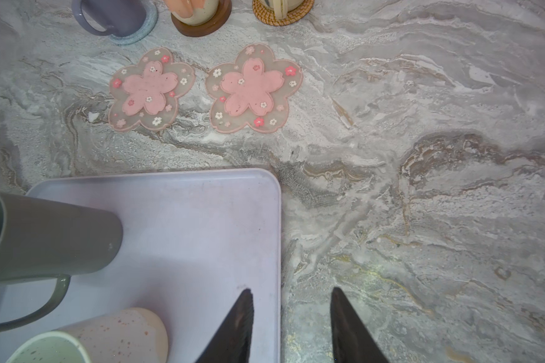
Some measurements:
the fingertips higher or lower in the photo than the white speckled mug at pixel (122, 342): higher
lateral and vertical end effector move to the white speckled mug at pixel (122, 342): left: 14.5 cm, then down: 11.3 cm
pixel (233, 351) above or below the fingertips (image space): below
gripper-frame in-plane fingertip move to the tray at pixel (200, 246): left: 11.1 cm, then down: 10.2 cm
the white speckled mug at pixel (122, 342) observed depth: 18.3 cm
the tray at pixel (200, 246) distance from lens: 26.5 cm
